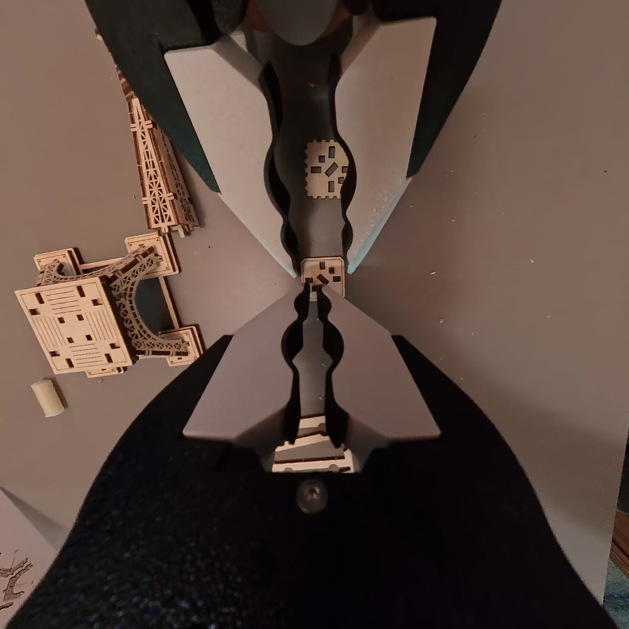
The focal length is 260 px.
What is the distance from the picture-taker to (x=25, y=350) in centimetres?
18.0

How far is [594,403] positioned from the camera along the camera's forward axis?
173 mm

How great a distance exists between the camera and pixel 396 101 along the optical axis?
7.6 centimetres

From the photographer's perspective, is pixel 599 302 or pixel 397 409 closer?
pixel 397 409

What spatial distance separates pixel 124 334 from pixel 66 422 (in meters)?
0.127

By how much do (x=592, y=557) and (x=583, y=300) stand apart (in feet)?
0.721

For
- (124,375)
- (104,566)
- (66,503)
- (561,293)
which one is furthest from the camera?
(66,503)

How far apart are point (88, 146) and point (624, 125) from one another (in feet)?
0.907

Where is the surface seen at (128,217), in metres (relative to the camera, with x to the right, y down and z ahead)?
(-0.108, -0.057, 0.154)

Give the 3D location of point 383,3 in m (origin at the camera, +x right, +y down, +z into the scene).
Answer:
(0.016, -0.074, 0.063)

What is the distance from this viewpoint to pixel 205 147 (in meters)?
0.087

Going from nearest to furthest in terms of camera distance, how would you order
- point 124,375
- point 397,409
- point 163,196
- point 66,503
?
point 397,409
point 163,196
point 124,375
point 66,503

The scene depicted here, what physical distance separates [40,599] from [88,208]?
0.177 meters

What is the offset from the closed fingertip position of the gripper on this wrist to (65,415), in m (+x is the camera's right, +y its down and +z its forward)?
(-0.184, 0.089, 0.042)

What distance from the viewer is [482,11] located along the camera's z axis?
0.200ft

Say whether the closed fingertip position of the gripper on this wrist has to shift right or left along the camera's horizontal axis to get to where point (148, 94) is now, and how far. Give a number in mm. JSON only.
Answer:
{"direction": "left", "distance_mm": 47}

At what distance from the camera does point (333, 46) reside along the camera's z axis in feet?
0.417

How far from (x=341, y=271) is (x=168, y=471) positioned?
0.408 ft

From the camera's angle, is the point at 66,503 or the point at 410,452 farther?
the point at 66,503

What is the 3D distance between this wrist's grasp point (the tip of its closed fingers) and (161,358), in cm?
11.5

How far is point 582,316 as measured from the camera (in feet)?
0.518

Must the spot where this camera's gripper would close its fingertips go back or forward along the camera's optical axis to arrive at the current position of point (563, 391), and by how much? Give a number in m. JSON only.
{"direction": "forward", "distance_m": 0.020}

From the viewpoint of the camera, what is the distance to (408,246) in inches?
5.98

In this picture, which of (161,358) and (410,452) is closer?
(410,452)

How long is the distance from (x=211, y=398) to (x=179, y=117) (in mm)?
84

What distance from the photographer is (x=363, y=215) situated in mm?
108

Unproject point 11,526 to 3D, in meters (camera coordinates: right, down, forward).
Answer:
(-0.239, 0.167, 0.208)
